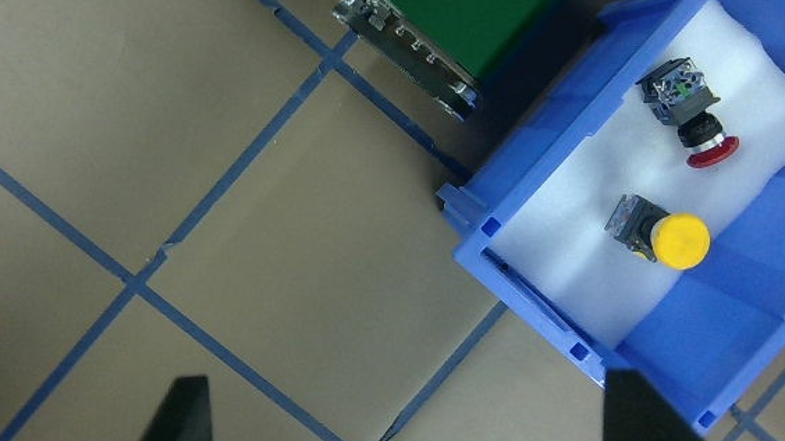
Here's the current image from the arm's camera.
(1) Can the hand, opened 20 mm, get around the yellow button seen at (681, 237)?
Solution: no
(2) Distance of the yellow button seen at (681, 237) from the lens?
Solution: 432 mm
